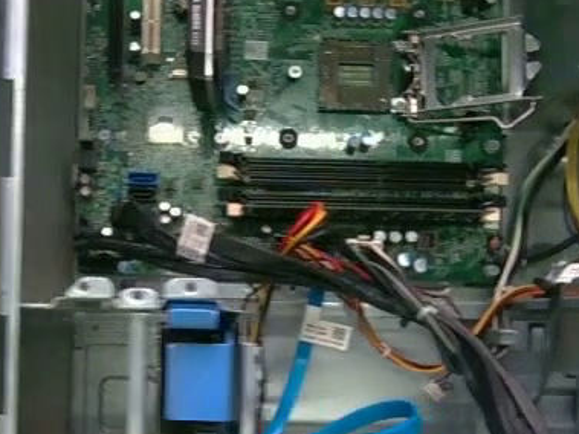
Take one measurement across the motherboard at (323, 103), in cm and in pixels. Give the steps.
Physical span ≈ 23.4 cm
Edges: (82, 96), (494, 108)
Apparent span = √((494 - 82)² + (108 - 96)²) = 412 px
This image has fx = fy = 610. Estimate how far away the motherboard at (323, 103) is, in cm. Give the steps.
Distance from the camera = focal length · physical span / apparent span = 610 · 23.4 / 412 = 34.6 cm
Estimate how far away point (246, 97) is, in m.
0.349
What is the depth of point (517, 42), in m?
0.328
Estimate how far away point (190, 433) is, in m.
0.212
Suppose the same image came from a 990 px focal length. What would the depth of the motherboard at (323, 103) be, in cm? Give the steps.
Distance from the camera = focal length · physical span / apparent span = 990 · 23.4 / 412 = 56.2 cm
